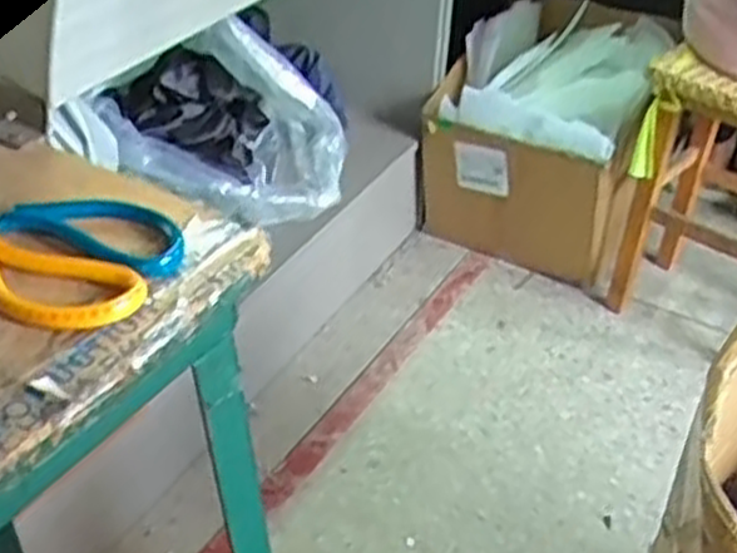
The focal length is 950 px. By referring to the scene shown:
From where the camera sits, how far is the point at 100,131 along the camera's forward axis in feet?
3.137

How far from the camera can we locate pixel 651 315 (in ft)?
5.375

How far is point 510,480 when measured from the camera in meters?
1.377

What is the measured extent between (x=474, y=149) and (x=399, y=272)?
267 mm

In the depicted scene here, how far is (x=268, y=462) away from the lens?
140.0 cm

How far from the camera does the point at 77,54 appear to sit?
1.021 meters

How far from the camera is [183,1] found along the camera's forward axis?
1110 millimetres

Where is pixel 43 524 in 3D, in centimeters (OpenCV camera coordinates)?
(-43.0, 32.8, 126.1)

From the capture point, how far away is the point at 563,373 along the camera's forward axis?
1.548 m

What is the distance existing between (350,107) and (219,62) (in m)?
0.533

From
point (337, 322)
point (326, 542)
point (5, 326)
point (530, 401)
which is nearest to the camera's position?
point (5, 326)

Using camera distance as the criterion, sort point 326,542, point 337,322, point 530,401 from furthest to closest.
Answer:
point 337,322 → point 530,401 → point 326,542

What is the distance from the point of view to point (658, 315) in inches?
64.42

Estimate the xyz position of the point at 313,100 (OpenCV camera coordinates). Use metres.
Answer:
(-0.073, -0.234, 1.274)

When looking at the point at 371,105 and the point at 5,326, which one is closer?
the point at 5,326

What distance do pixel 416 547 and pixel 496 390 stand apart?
330 millimetres

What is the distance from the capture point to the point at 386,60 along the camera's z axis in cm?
172.0

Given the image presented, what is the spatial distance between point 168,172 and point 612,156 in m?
0.707

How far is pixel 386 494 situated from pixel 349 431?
0.421 feet

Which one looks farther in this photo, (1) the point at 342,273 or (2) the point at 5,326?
(1) the point at 342,273

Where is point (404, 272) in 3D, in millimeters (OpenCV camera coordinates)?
(65, -7, 1732)

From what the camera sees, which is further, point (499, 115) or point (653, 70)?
point (499, 115)

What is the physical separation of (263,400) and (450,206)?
0.528m
